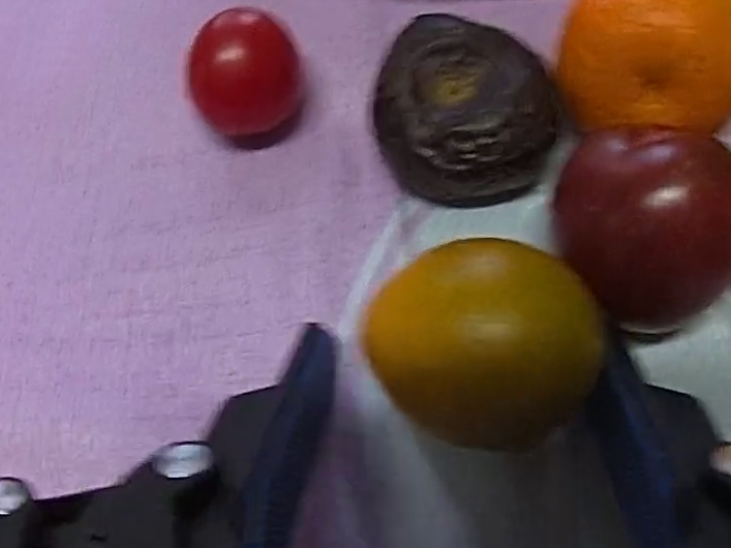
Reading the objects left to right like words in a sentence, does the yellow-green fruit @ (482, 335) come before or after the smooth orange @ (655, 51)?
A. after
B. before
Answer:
B
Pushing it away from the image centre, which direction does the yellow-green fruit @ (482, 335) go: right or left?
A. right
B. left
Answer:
A
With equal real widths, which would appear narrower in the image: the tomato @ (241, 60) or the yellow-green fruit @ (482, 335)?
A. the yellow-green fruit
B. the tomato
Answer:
B
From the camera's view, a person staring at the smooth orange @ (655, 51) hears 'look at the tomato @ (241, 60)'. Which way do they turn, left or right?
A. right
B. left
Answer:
B
